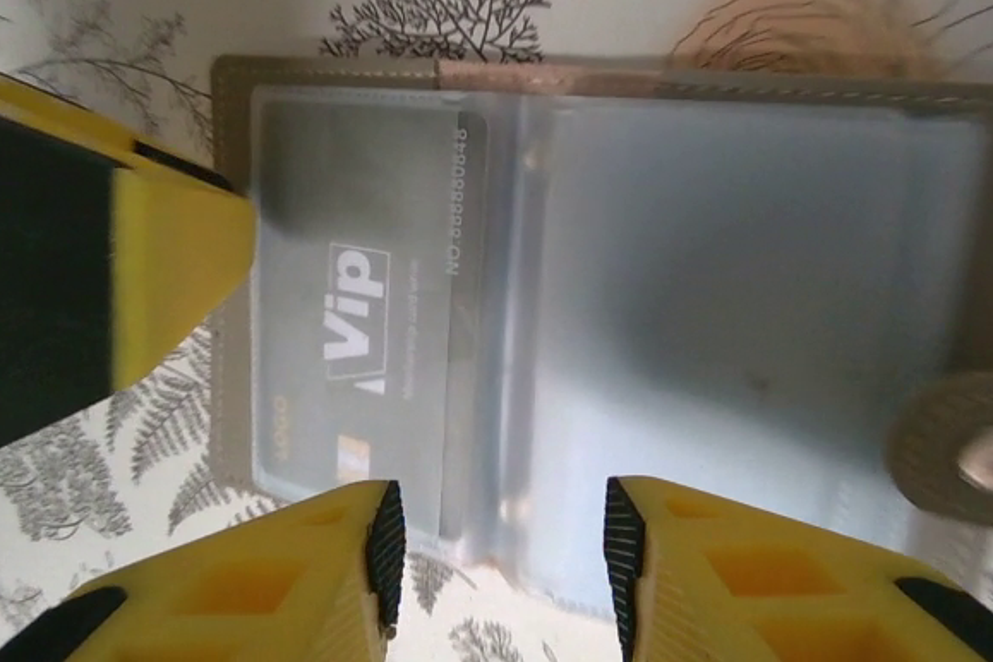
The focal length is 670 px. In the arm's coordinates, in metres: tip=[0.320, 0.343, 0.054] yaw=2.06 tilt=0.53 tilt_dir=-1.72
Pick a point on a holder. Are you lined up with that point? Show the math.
Holder: pixel (750, 254)
Spot straight below the gripper: (586, 416)
Gap right in the picture ≈ 0.028 m
Gap up in the picture ≈ 0.031 m
Picture right, in the arm's axes = (cos(yaw), sin(yaw)) = (cos(2.06), sin(2.06)) = (-0.470, 0.883)
Picture up, in the arm's axes = (-sin(yaw), cos(yaw)) = (-0.883, -0.470)
Move = gap right * picture right + gap up * picture up = 0.028 * (-0.470, 0.883) + 0.031 * (-0.883, -0.470) = (-0.041, 0.010) m
Target = tip + move = (0.320, 0.343) + (-0.041, 0.010) = (0.279, 0.353) m
Length of the move = sqrt((-0.041)^2 + 0.010^2) = 0.042 m
Lined up (within 0.02 m)? 0.042 >= 0.02, so no
